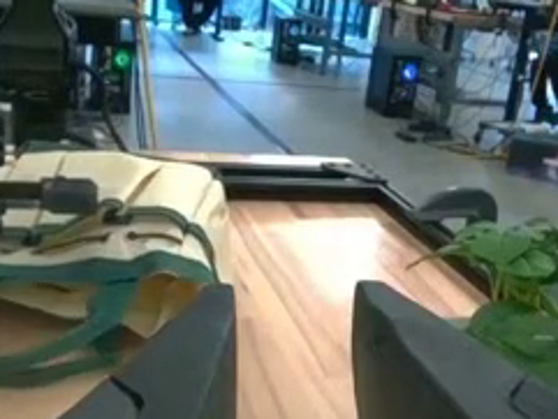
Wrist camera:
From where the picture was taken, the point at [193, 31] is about 231.2 inches away.
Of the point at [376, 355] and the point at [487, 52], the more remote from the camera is the point at [487, 52].
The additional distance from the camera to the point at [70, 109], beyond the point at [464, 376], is 25.7 inches.
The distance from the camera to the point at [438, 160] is 171.3 inches.
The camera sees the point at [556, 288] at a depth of 14.1 inches.
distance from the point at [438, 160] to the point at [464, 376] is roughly 172.3 inches
